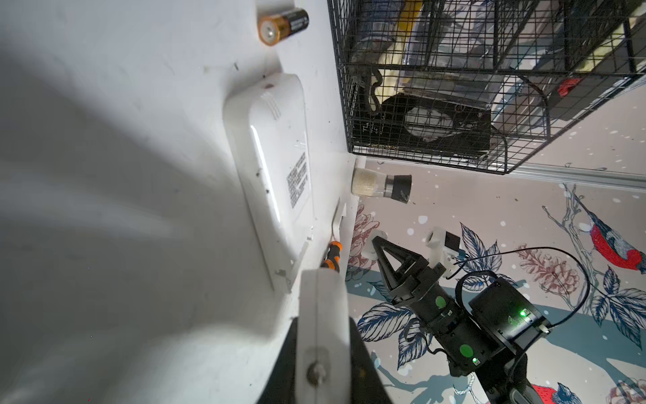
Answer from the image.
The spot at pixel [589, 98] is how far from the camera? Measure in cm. 36.2 centimeters.
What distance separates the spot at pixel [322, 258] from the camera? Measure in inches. 12.7 inches.
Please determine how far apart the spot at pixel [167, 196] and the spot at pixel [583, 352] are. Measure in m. 1.020 meters.
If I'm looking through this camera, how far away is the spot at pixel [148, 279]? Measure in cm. 6.7 centimeters.
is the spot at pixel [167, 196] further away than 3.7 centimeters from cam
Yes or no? Yes.
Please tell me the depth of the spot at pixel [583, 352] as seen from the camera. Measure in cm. 61.9 centimeters.
